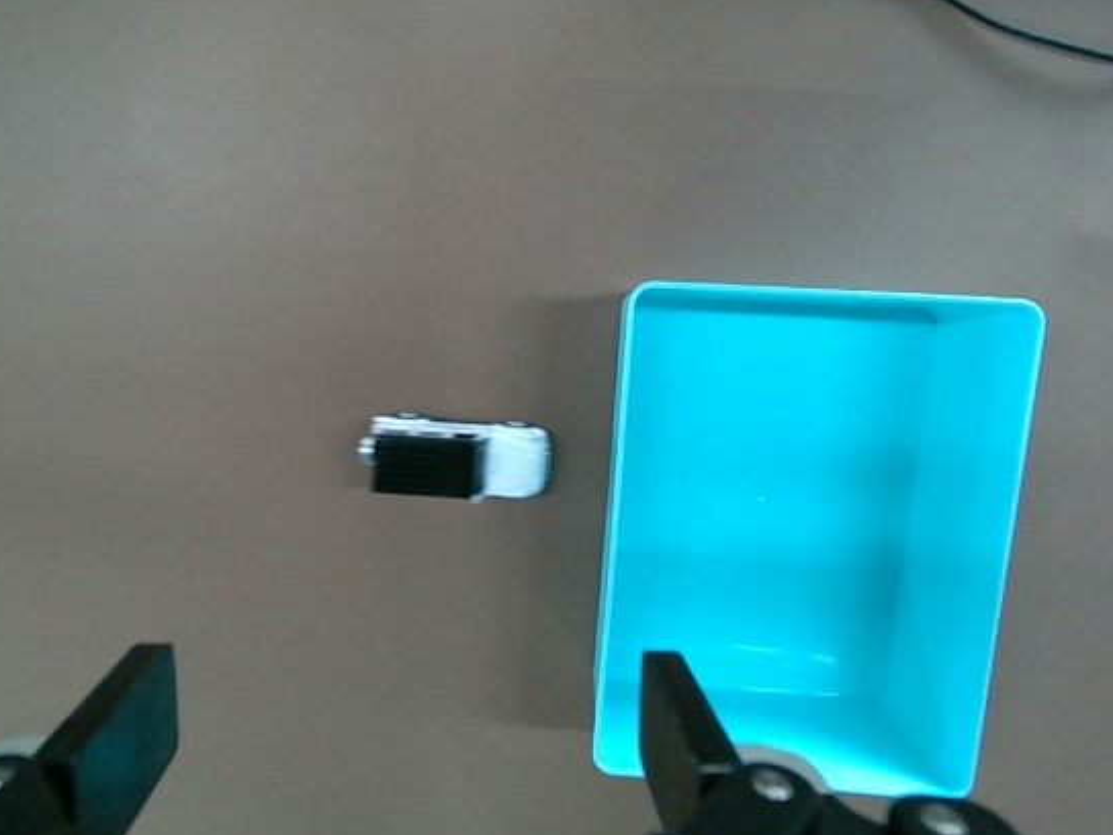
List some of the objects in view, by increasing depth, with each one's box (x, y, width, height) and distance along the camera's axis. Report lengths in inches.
1. white toy car: [358, 413, 194, 88]; 21.5 in
2. blue plastic bin: [593, 282, 452, 514]; 22.9 in

